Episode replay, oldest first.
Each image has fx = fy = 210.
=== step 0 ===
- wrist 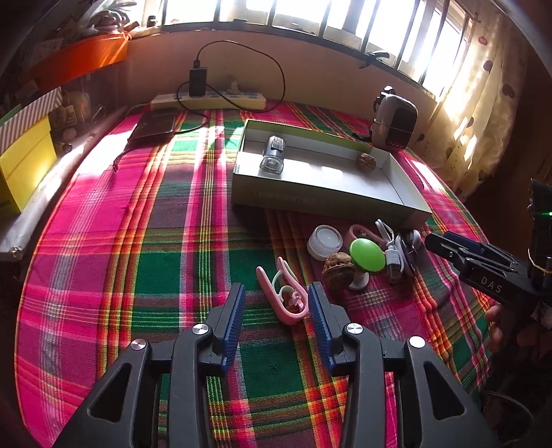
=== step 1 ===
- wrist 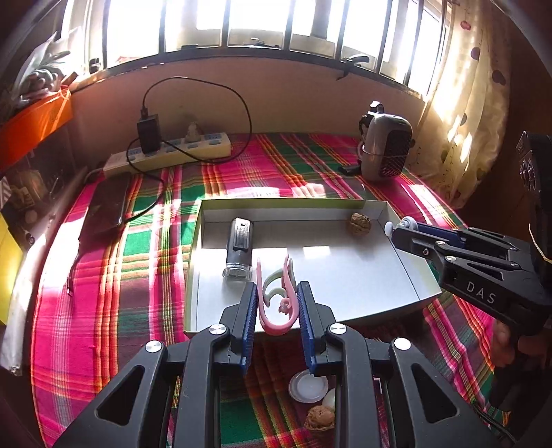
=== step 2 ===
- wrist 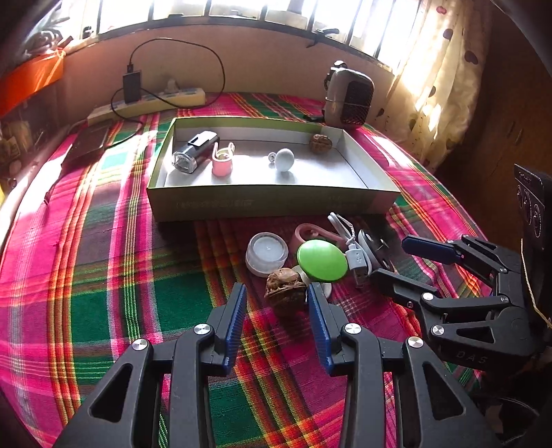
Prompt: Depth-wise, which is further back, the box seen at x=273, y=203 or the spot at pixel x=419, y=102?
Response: spot at pixel x=419, y=102

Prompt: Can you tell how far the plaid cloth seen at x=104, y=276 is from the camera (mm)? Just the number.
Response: 117

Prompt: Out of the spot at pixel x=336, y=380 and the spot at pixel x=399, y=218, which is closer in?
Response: spot at pixel x=336, y=380

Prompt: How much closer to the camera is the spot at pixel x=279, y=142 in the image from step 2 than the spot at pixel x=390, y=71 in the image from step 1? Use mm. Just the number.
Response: 187

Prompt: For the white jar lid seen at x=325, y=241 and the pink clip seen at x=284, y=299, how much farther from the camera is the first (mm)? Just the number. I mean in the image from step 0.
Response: 29

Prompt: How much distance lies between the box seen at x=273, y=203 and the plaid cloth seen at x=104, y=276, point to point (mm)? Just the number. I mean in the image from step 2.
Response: 147

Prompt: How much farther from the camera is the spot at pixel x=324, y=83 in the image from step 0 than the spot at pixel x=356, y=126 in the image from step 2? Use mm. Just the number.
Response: 90

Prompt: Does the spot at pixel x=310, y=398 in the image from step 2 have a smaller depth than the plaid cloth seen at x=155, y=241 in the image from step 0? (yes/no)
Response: Yes

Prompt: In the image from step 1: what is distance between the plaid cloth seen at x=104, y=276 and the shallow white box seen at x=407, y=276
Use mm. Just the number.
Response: 356

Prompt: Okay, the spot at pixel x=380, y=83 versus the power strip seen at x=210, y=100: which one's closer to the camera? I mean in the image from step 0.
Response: power strip seen at x=210, y=100

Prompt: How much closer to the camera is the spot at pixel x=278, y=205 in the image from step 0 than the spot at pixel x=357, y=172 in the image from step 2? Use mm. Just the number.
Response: 61

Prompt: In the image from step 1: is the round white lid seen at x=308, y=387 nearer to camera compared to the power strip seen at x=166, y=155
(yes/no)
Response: Yes

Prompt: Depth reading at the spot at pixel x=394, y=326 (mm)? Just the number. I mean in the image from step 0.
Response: 150

